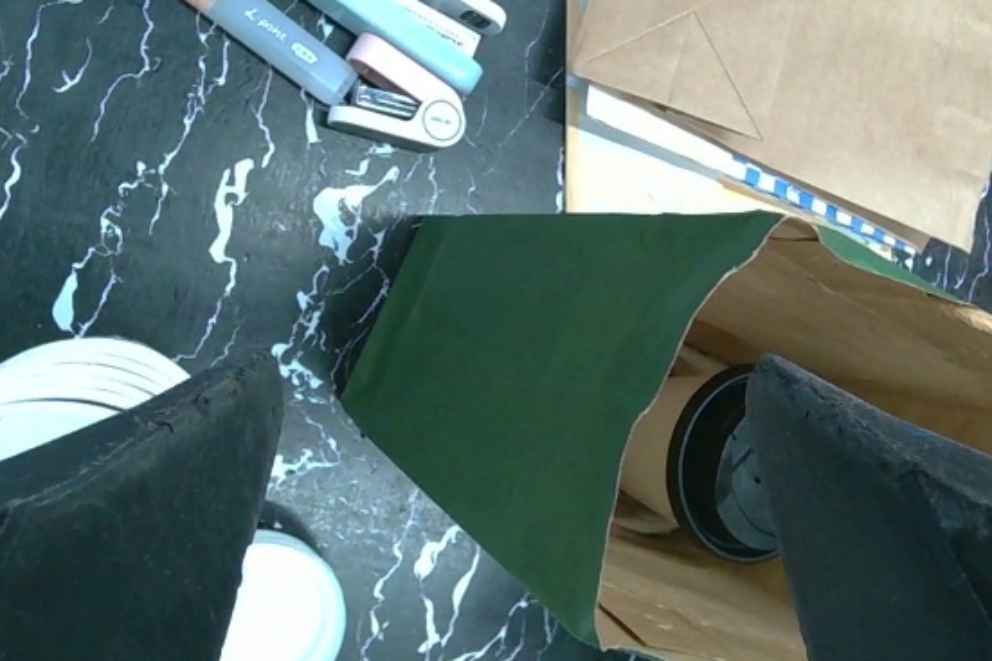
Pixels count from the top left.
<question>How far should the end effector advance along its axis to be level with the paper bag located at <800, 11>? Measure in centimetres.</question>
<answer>35.1</answer>
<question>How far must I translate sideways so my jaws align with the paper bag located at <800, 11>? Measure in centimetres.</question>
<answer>17.5 right</answer>
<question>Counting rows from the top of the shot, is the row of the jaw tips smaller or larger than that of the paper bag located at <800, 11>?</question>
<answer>larger</answer>
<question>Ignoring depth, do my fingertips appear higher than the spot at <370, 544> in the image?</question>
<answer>yes</answer>
